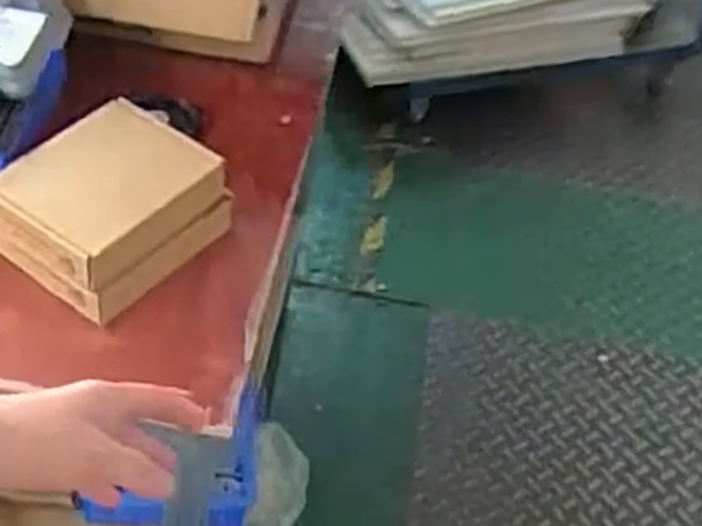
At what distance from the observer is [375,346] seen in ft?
5.803

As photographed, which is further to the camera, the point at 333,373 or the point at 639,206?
the point at 639,206

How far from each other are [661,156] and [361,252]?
0.637 meters

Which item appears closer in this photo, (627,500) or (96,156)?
(96,156)

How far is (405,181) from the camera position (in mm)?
2151

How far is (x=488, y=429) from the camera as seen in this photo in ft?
5.490

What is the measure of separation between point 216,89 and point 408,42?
36.85 inches

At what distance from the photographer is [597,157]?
208.5cm

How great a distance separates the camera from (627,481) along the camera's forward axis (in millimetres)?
1662

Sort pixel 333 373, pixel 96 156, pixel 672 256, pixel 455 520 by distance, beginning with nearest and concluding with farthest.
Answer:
pixel 96 156 < pixel 455 520 < pixel 333 373 < pixel 672 256

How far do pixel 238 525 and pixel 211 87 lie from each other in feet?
1.655

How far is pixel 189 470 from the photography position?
1.195 metres

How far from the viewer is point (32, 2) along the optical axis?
92.8 cm

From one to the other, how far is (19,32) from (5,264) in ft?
0.687

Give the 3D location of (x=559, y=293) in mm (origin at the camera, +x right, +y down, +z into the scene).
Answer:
(425, 62, 2147)

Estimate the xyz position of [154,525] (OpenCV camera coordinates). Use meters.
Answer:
(-0.229, 0.306, 1.167)

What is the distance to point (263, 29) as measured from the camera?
3.544 feet

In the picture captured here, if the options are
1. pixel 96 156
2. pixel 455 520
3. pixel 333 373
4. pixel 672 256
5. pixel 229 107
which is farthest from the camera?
pixel 672 256

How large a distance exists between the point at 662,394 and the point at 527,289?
0.451 metres

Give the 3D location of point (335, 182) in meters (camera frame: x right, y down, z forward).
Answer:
(-0.034, -0.163, 2.069)

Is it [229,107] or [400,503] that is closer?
[229,107]

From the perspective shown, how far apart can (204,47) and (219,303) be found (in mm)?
339

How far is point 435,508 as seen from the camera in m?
1.581
